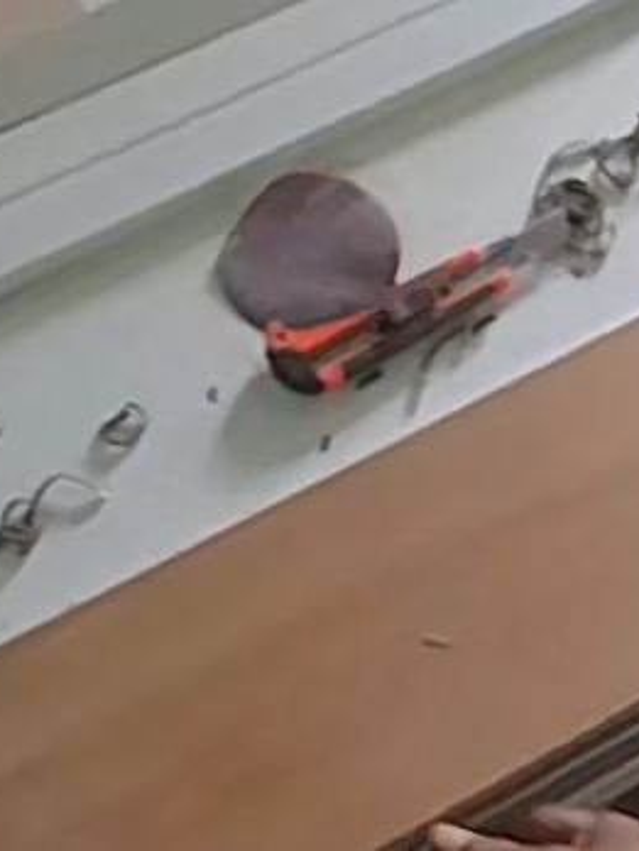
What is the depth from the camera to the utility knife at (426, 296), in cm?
79.1
